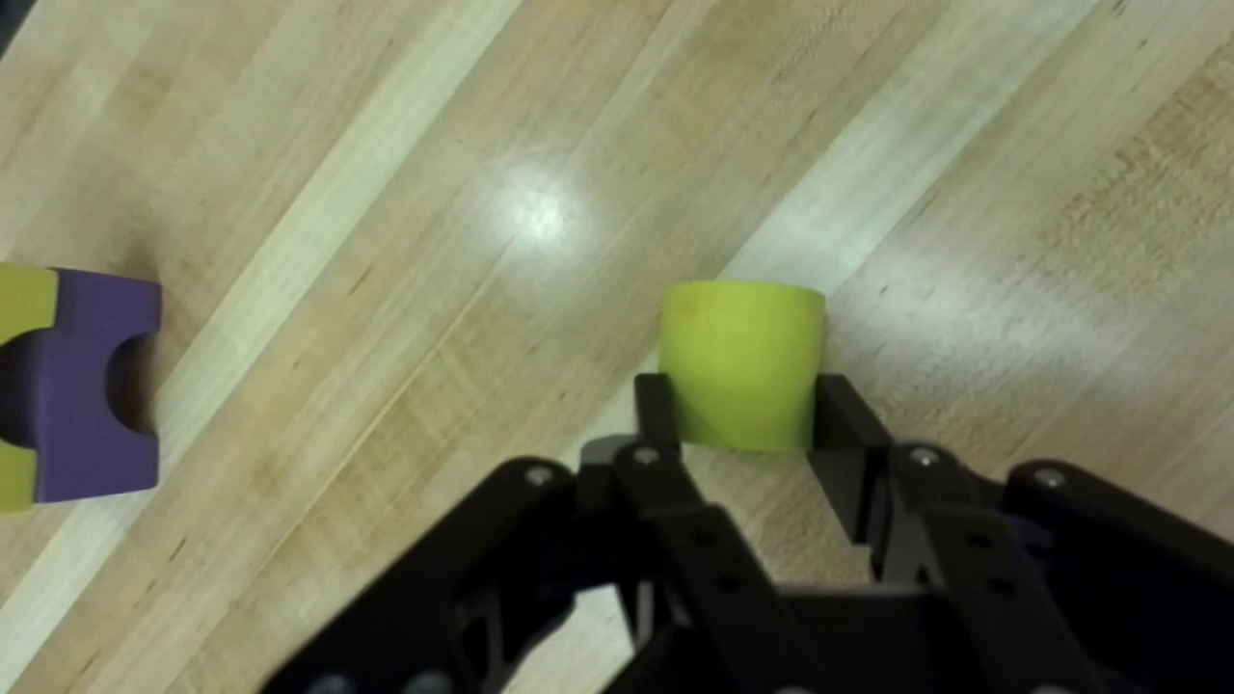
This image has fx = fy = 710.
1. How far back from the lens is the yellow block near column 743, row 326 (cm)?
approximately 15.3 cm
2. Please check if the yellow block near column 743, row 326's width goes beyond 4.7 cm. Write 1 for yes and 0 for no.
0
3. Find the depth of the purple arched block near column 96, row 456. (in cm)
approximately 23.9 cm
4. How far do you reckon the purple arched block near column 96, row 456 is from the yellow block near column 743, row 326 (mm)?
approximately 224 mm
